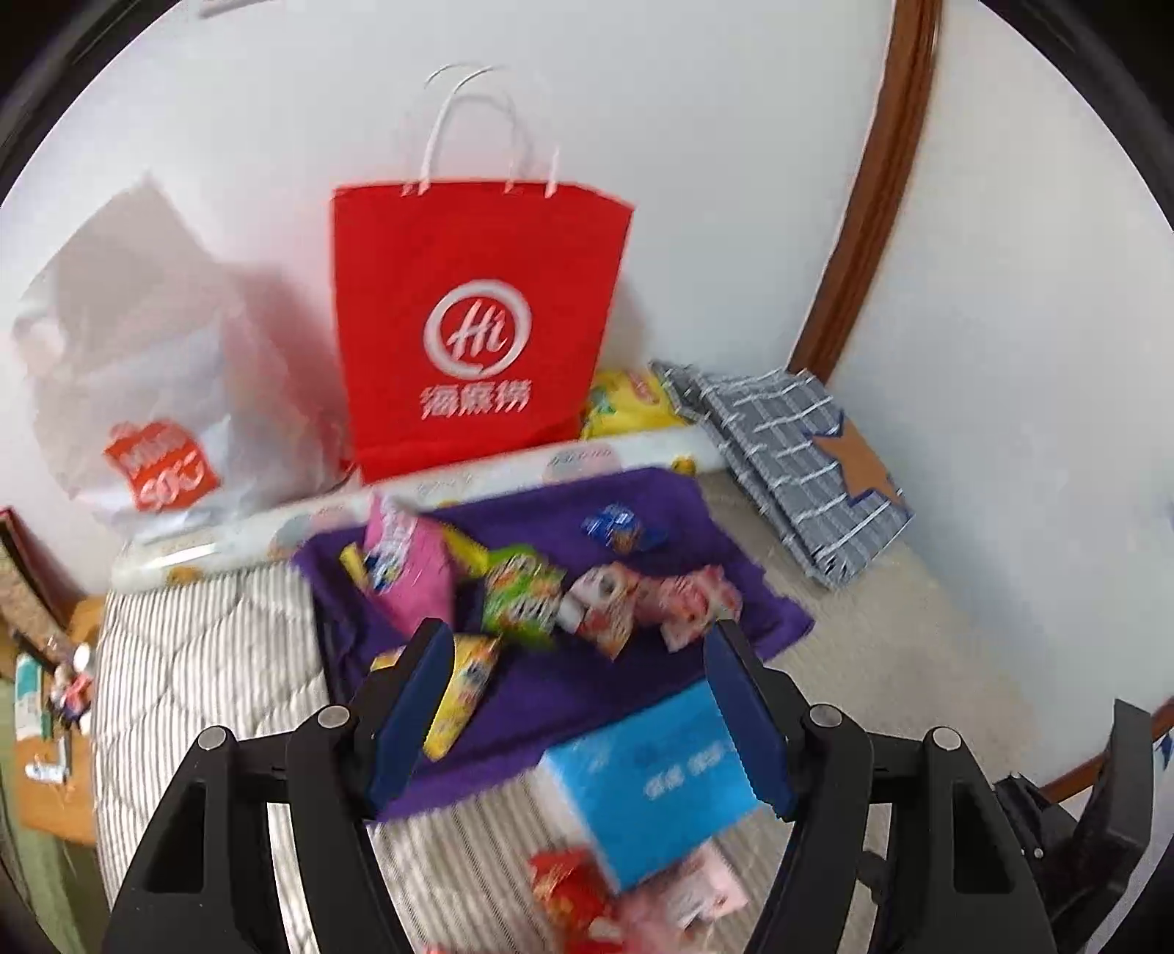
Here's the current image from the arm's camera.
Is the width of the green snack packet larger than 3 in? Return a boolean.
false
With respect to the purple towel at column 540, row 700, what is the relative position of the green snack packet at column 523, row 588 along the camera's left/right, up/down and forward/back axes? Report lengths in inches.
left 0.4 in / up 3.0 in / forward 0.2 in
